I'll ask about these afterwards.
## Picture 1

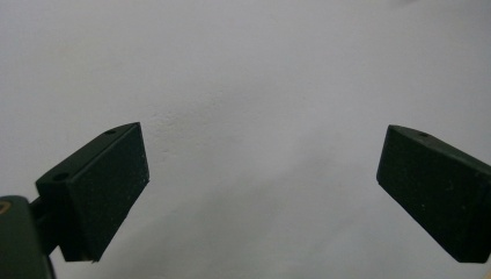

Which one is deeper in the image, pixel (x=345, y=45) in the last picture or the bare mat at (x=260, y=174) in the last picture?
It's pixel (x=345, y=45) in the last picture.

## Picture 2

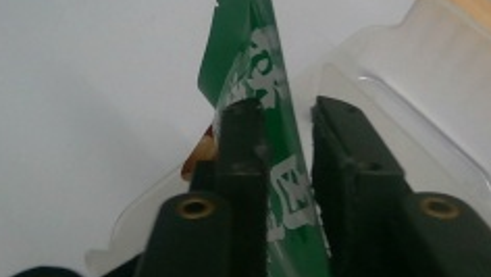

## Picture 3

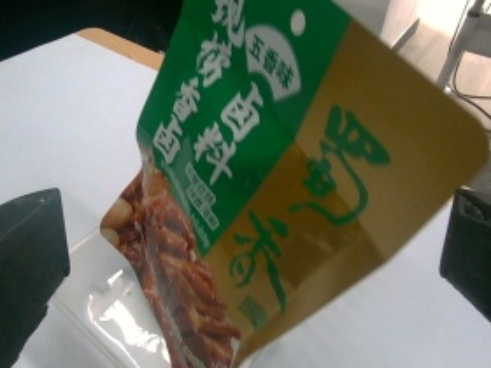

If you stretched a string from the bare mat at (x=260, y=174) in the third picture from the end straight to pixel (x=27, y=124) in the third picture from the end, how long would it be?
Straight line: 0.144 m.

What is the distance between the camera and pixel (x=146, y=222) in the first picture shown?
Close to 0.127 m.

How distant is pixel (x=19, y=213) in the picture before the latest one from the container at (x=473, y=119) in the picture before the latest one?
Approximately 0.308 m.

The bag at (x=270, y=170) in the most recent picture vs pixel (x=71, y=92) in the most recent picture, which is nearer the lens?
The closer one is the bag at (x=270, y=170) in the most recent picture.

